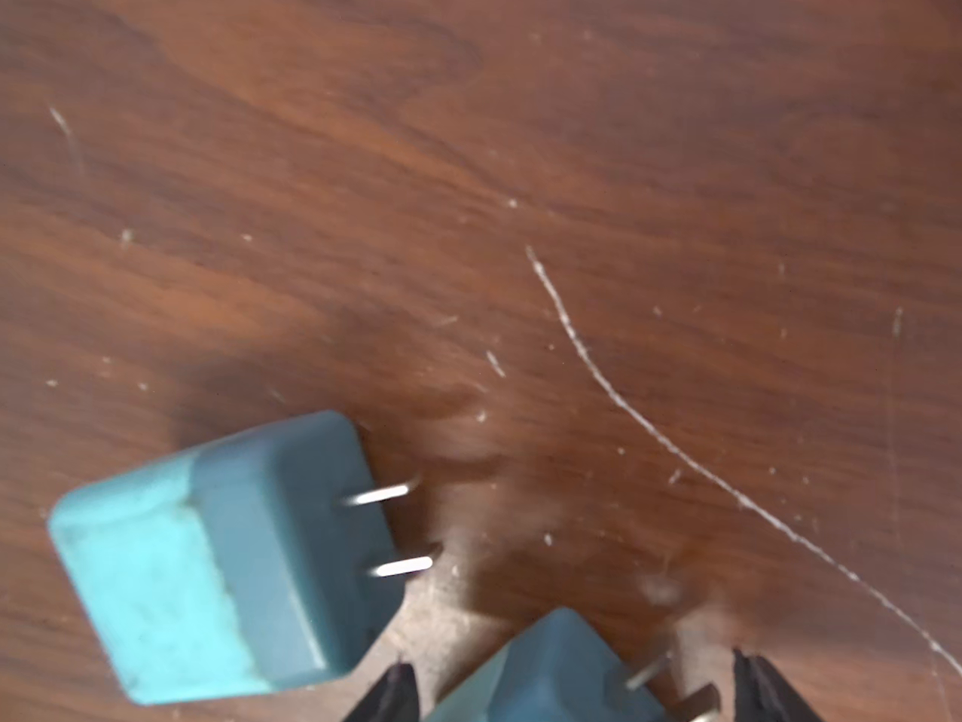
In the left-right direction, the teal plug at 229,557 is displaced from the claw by 1.9 inches to the left.
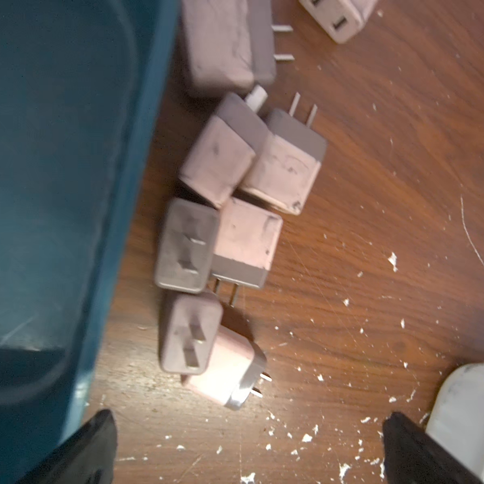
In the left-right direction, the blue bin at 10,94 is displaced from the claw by 4.5 inches to the left.
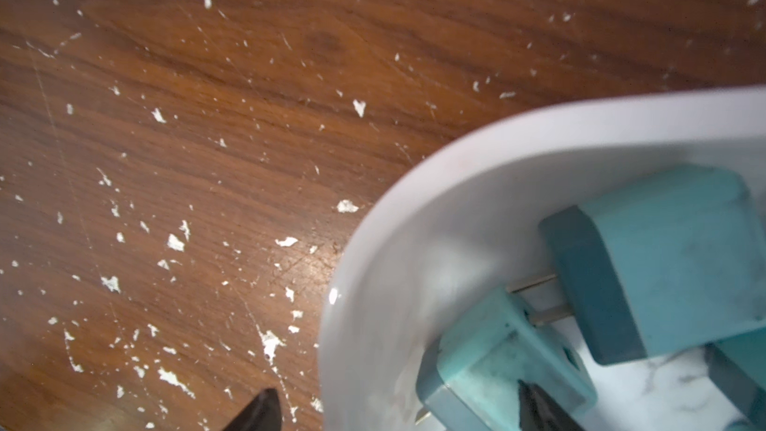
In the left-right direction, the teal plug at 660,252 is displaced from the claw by 2.8 inches to the right.
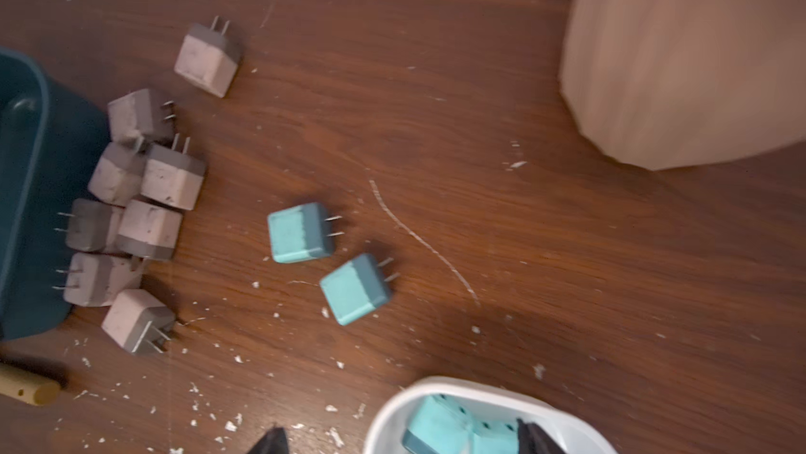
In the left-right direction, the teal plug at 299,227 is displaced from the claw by 2.8 inches to the left.
